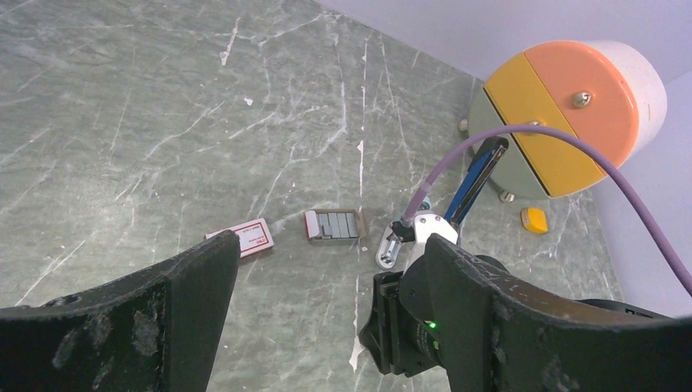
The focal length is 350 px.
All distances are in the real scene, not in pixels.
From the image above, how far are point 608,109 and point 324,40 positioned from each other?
445mm

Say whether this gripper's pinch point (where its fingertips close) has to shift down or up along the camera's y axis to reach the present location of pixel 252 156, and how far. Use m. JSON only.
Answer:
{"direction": "up", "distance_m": 0.072}

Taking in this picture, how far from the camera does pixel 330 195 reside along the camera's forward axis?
49.2 centimetres

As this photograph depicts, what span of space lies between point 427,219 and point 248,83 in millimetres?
326

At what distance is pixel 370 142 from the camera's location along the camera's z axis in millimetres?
563

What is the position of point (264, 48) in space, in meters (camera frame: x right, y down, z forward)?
(-0.124, -0.231, 0.543)

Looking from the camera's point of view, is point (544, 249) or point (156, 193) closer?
point (156, 193)

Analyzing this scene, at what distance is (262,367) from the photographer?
0.370 metres

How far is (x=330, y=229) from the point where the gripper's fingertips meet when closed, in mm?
312

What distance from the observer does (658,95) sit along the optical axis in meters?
0.519

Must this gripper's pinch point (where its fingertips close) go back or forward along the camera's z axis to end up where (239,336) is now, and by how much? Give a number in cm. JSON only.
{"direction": "forward", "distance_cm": 22.2}

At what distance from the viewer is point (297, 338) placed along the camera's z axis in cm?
39.6

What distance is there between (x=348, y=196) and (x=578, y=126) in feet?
1.136

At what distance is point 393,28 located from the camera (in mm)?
693

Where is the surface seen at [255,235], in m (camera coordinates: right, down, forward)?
(-0.104, 0.043, 0.406)

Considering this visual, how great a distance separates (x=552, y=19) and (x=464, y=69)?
0.593 ft

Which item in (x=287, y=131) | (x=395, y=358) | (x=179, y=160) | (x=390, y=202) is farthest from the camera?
(x=390, y=202)

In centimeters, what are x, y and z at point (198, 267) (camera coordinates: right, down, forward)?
(-4.5, 2.1, 10.7)

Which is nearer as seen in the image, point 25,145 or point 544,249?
point 25,145

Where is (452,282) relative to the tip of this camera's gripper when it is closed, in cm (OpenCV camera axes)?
(4.1, 1.0, -3.5)

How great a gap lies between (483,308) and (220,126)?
436 millimetres

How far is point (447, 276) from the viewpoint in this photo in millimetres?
119

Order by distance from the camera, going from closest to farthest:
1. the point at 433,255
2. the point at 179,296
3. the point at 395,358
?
the point at 179,296 < the point at 433,255 < the point at 395,358

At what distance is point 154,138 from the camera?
0.414 meters

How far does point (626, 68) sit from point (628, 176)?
432 millimetres

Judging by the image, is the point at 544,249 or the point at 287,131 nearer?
the point at 287,131

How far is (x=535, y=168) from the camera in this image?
1.855ft
